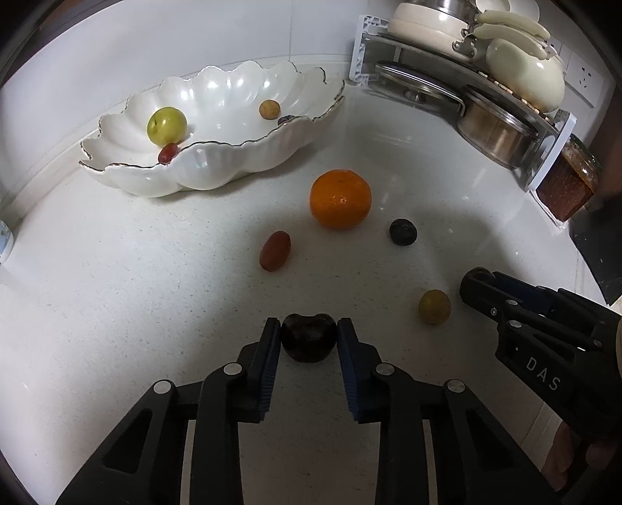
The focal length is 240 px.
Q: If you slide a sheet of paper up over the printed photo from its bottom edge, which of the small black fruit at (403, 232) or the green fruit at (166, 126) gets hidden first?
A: The small black fruit
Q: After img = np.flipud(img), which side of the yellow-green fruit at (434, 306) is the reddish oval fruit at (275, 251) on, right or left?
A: Left
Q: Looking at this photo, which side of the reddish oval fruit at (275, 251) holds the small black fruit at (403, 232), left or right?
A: Right
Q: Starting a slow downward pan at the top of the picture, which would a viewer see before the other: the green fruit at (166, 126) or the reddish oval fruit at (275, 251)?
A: The green fruit
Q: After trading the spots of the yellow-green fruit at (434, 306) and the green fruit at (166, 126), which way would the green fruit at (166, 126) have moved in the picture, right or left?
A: Right
